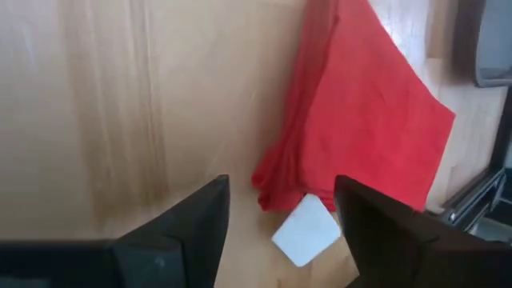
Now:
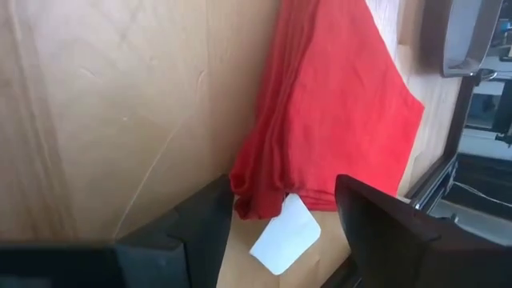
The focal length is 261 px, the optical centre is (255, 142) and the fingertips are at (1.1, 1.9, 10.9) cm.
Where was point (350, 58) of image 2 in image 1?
[368, 75]
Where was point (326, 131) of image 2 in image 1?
[344, 142]
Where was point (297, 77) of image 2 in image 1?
[312, 99]
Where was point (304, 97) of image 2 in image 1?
[320, 115]
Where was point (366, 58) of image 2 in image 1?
[385, 74]
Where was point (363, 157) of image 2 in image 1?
[386, 164]
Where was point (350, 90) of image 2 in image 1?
[369, 103]
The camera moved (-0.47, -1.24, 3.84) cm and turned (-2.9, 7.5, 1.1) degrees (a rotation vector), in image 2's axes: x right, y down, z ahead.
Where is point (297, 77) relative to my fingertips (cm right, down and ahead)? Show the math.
Same point in image 1: (312, 99)
Lens distortion: small
Without the rotation = (312, 99) rotated by (2.9, -7.5, -1.1) degrees = (276, 86)
Shift in x = 276 - 297 = -21 px
Pixels from centre = 276 - 255 = 21 px
Depth = (focal length × move right - pixels from centre × move ahead) / shift = (261 × (-0.47) - 21 × 3.84) / (-21) = (-122.67 - 80.64) / (-21) = -203.31 / (-21) = 9.7 cm
Right of the camera = (x - centre x) × depth / focal length = (297 - 255) × 9.7 / 261 = 1.6 cm
Down from the camera = (y - centre y) × depth / focal length = (77 - 142) × 9.7 / 261 = -2.4 cm
From the fingertips = (right, down, depth) - fingertips = (1.6, -2.4, 9.7) - (1.1, 1.9, 10.9) = (0.5, -4.3, -1.2) cm
Between the fingers? no
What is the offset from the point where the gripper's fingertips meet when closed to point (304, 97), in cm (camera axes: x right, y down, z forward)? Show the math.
Same point in image 1: (320, 115)
Lens distortion: small
Without the rotation = (320, 115) rotated by (2.9, -7.5, -1.1) degrees = (284, 101)
Shift in x = 284 - 304 = -20 px
Pixels from centre = 284 - 255 = 29 px
Depth = (focal length × move right - pixels from centre × move ahead) / shift = (261 × (-0.47) - 29 × 3.84) / (-20) = (-122.67 - 111.36) / (-20) = -234.03 / (-20) = 11.7 cm
Right of the camera = (x - centre x) × depth / focal length = (304 - 255) × 11.7 / 261 = 2.2 cm
Down from the camera = (y - centre y) × depth / focal length = (97 - 142) × 11.7 / 261 = -2.0 cm
From the fingertips = (right, down, depth) - fingertips = (2.2, -2.0, 11.7) - (1.1, 1.9, 10.9) = (1.1, -3.9, 0.8) cm
Between the fingers? no
